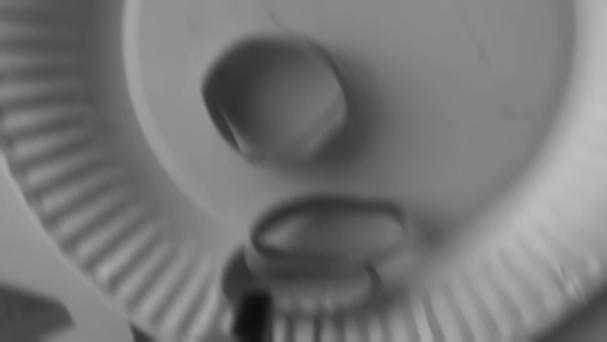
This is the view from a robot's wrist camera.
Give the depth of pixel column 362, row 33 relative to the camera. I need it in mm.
218
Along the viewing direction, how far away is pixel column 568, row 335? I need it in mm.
243
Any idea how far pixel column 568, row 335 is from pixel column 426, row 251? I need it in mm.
63
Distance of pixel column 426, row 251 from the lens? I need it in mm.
235
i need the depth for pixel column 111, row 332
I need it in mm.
243
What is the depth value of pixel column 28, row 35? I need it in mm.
216
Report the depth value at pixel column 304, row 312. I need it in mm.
240
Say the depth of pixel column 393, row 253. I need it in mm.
233
